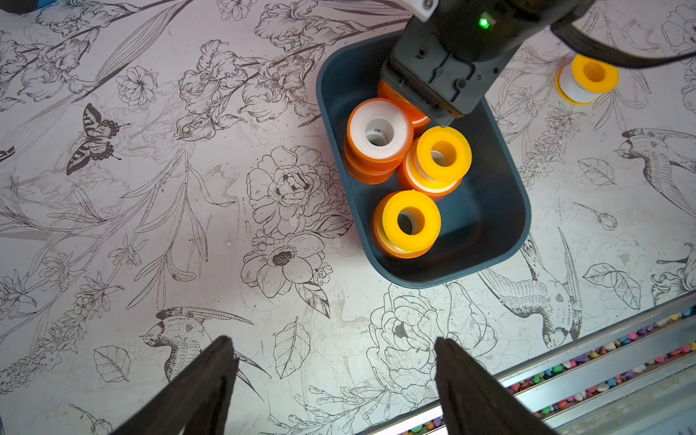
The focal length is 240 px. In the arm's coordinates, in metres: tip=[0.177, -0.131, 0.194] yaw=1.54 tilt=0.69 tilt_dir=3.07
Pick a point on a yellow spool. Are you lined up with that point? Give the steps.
Yellow spool: pixel (443, 150)
Going straight down, the gripper lands at: (332, 299)
Gap right in the picture ≈ 0.120 m
Gap up in the picture ≈ 0.149 m
Picture right, in the arm's axes = (cos(yaw), sin(yaw)) = (cos(1.54), sin(1.54)) = (0.031, 1.000)
Picture up, in the arm's axes = (-sin(yaw), cos(yaw)) = (-1.000, 0.031)
Move = gap right · picture right + gap up · picture up = 0.120 · (0.031, 1.000) + 0.149 · (-1.000, 0.031) = (-0.145, 0.125) m
New position = tip + move = (0.177, -0.131) + (-0.145, 0.125) = (0.032, -0.006) m
Distance to move = √((-0.145)² + 0.125²) = 0.191 m
Lined up (within 0.02 m)? 0.191 ≥ 0.02, so no
